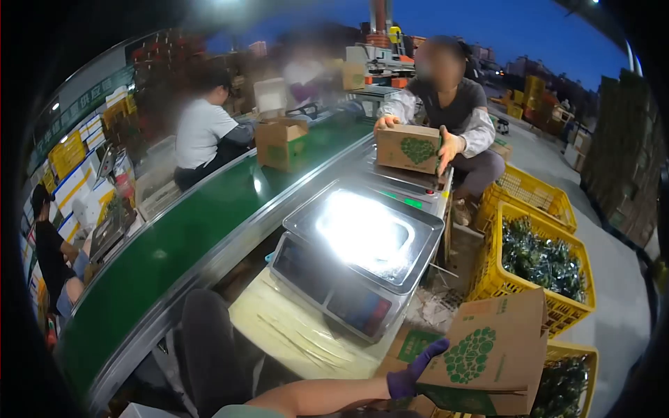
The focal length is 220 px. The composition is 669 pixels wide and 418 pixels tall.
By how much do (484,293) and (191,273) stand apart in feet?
3.053

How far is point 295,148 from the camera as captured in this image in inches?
30.77

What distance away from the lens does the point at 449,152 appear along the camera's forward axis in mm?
625

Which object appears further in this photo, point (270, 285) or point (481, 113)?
point (481, 113)

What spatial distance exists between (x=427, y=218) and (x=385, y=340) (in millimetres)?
305

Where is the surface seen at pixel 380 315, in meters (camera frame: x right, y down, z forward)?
(0.062, 0.193, 0.372)

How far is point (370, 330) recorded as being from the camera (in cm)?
37.2

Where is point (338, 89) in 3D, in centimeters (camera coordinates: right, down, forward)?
(-6.3, -81.3, 123.8)

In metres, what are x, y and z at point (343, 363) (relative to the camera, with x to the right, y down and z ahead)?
(-0.008, 0.297, 0.350)

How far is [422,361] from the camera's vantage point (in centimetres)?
28.4

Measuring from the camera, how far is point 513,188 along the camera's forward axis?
1120 millimetres

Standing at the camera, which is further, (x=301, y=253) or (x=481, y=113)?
(x=481, y=113)

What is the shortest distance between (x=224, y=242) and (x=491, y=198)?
1.140m

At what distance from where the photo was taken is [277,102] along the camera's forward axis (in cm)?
210.0

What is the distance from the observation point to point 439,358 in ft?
0.884

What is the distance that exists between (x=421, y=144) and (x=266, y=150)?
1.921 ft

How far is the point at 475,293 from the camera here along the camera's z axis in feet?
2.207

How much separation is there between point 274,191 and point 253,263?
35.5 cm

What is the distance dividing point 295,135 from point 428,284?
0.809m

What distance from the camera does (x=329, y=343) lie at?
0.384 meters
